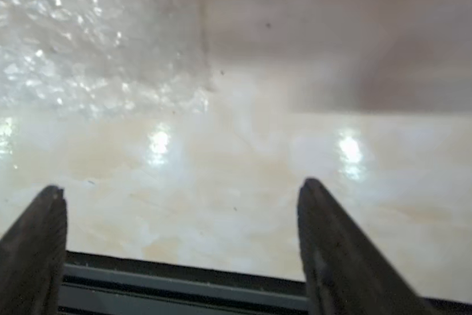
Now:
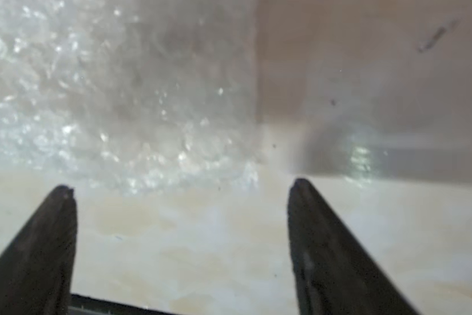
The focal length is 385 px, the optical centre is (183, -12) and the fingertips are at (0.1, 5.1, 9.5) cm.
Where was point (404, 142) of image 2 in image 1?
[329, 61]
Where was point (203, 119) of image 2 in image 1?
[156, 46]
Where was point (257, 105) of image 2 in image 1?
[202, 31]
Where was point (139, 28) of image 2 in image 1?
out of view
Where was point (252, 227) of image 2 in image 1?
[210, 156]
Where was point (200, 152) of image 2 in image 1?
[155, 78]
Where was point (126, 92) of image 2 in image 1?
[86, 20]
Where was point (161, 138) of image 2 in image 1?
[119, 64]
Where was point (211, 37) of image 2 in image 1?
out of view
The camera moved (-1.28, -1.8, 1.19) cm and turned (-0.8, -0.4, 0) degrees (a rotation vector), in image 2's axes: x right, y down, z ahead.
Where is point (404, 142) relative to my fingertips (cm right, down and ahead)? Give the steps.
In image 1: (329, 61)
Lens distortion: small
With the camera's turn undone = (329, 61) rotated by (0.8, 0.4, 0) degrees = (332, 56)
Disparity in y = 56 − 142 = -86 px
Pixels from centre = 56 − (-12) = 68 px
Depth = (focal length × move down − pixels from centre × move ahead) / disparity = (385 × (-1.8) − 68 × 1.19) / (-86) = (-693 − 80.92) / (-86) = -773.92 / (-86) = 9.0 cm
Right of the camera ≈ 5.2 cm
Down from the camera ≈ 3.4 cm
From the fingertips = (right, down, depth) − fingertips = (5.2, 3.4, 9.0) − (0.1, 5.1, 9.5) = (5.1, -1.7, -0.5) cm
Between the fingers? no
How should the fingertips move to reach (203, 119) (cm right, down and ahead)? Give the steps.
In image 1: (156, 46)
Lens distortion: small
With the camera's turn undone = (156, 46) rotated by (0.8, 0.4, 0) degrees = (159, 40)
Disparity in y = 40 − 119 = -79 px
Pixels from centre = 40 − (-12) = 52 px
Depth = (focal length × move down − pixels from centre × move ahead) / disparity = (385 × (-1.8) − 52 × 1.19) / (-79) = (-693 − 61.88) / (-79) = -754.88 / (-79) = 9.6 cm
Right of the camera ≈ 0.5 cm
Down from the camera ≈ 3.0 cm
From the fingertips = (right, down, depth) − fingertips = (0.5, 3.0, 9.6) − (0.1, 5.1, 9.5) = (0.4, -2.1, 0.1) cm
Between the fingers? maybe
